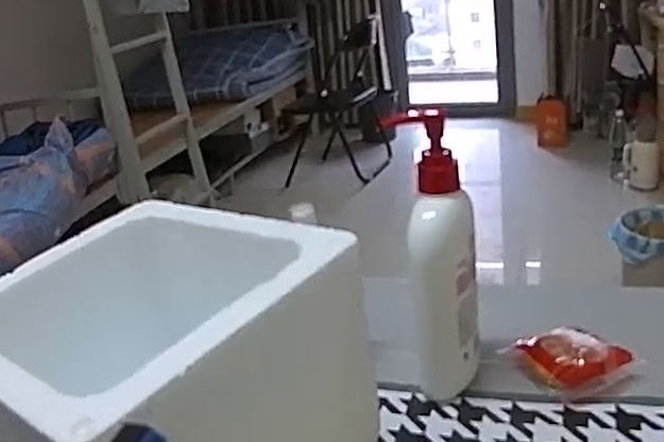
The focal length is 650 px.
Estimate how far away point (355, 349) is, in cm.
33.4
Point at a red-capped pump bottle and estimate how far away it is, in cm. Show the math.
Pixel: (442, 222)
Edge pixels: (407, 258), (475, 248)
Apparent size = √((475 - 407)² + (258 - 248)²) = 69 px
Actual size ≈ 4.5 cm
Depth = focal length · actual size / apparent size = 650 · 4.5 / 69 = 42.4 cm
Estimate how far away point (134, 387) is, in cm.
22.0
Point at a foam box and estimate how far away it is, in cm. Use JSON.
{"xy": [211, 327], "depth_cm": 25.4}
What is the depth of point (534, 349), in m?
0.468
